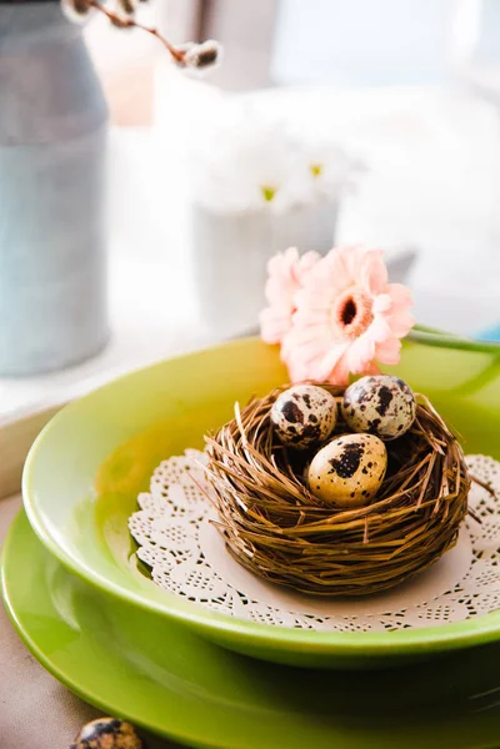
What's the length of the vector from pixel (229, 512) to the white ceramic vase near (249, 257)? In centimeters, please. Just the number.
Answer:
27.5
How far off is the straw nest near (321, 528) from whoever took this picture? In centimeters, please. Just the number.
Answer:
53.7
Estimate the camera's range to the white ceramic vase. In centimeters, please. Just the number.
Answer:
81.0
